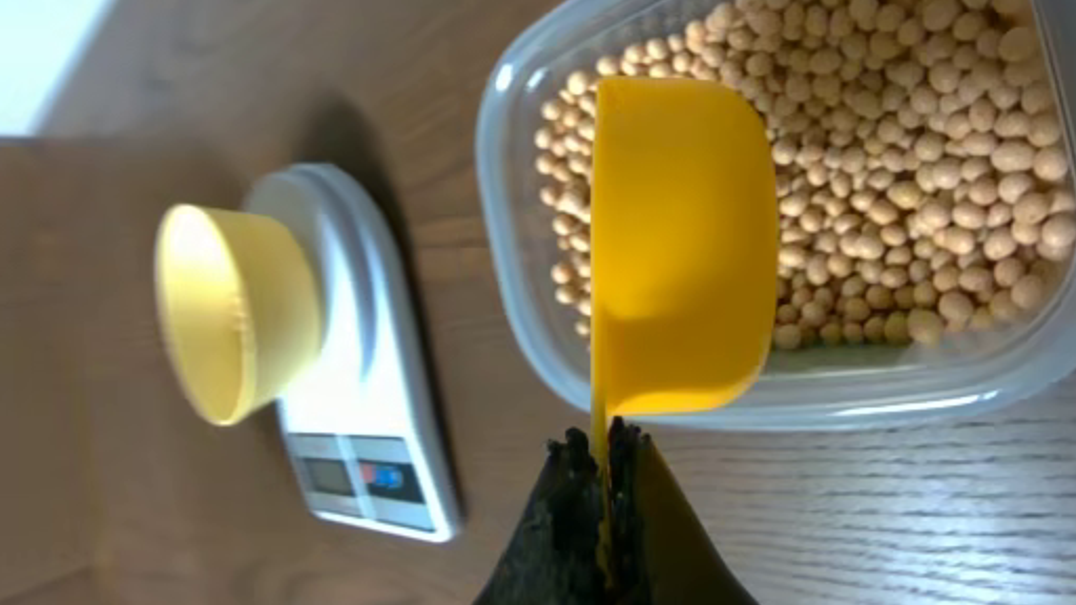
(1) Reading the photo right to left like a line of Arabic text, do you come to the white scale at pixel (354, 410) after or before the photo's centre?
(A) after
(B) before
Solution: (A) after
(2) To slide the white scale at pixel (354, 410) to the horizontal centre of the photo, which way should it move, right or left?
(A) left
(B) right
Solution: (B) right
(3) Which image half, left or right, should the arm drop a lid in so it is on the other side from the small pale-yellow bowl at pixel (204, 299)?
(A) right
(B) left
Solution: (A) right
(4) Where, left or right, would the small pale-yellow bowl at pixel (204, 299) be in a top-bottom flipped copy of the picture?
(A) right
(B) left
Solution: (B) left
